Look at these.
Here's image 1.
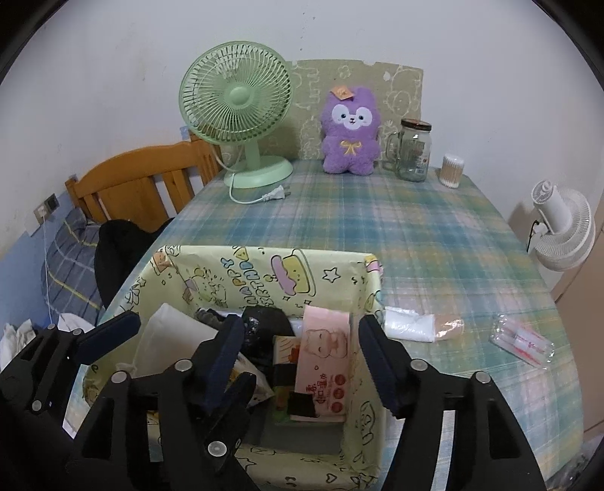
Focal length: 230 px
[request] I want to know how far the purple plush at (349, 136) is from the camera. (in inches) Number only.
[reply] 18
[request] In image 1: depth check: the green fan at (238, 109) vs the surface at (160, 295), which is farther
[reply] green fan at (238, 109)
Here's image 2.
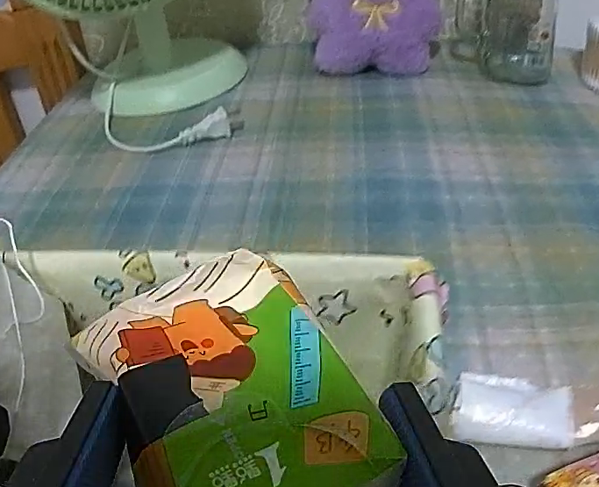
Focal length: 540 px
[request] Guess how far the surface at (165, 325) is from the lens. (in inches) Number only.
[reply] 5
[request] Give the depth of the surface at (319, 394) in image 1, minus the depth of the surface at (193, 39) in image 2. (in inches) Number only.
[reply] -18
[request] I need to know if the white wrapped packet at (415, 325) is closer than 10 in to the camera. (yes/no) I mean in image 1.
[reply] Yes.
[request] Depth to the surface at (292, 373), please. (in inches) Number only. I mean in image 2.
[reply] 4
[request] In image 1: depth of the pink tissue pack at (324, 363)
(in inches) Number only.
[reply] 6
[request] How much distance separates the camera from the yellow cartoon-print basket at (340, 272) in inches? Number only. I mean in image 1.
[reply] 7
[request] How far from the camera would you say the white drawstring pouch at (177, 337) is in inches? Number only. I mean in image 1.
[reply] 6
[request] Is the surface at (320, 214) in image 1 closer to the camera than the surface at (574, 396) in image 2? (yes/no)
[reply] No.
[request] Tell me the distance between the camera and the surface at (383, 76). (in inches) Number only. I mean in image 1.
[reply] 16
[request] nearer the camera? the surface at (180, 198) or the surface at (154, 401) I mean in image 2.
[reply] surface at (154, 401)
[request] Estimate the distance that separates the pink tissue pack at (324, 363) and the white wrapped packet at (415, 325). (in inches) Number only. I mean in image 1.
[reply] 4
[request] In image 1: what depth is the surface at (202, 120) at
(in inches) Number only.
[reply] 13
